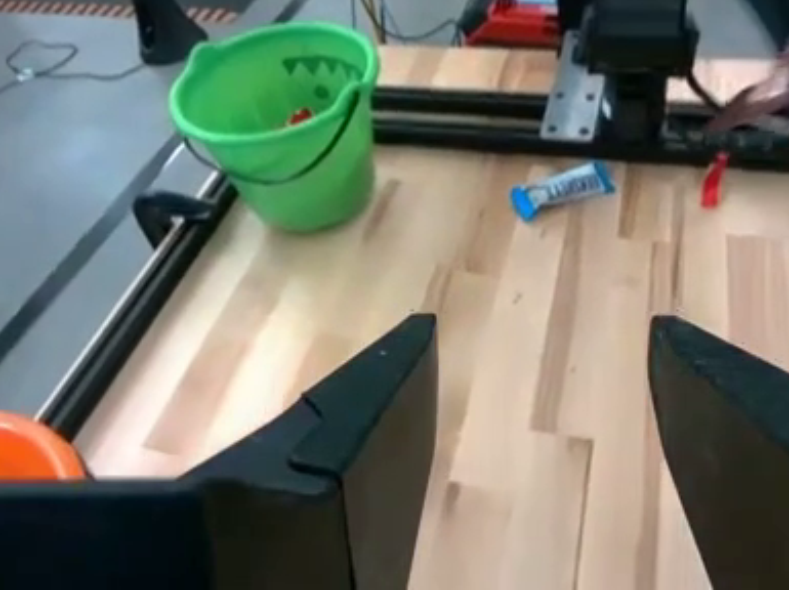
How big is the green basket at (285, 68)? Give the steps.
Real size ≈ 17.8 cm
Edge pixels: (274, 27), (274, 226)
Size in the image = 226 − 27 = 199 px
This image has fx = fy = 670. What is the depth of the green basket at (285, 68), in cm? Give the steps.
Distance from the camera = focal length × real size / size in the image = 670 × 17.8 / 199 = 59.9 cm
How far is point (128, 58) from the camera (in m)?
2.540
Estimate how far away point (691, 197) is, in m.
0.579
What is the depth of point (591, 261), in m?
0.539
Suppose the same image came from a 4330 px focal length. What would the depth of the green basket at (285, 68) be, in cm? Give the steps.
Distance from the camera = focal length × real size / size in the image = 4330 × 17.8 / 199 = 387.3 cm
